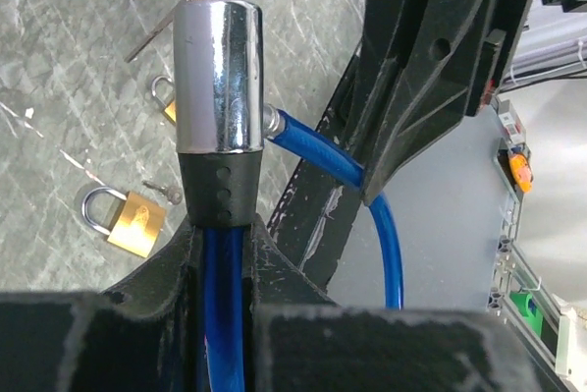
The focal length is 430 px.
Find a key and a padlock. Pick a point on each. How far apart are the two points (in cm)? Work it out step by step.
Key: at (172, 193), depth ≈ 41.3 cm
Padlock: at (137, 217), depth ≈ 37.2 cm
Offset in the image plane ≈ 3.0 cm
Depth offset = 41.3 − 37.2 = 4.1 cm
Straight-line distance = √(offset in the image plane² + depth offset²) = √(3.0² + 4.1²) = 5.1 cm
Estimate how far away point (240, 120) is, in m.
0.117
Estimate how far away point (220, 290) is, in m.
0.120
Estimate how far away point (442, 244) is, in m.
0.701
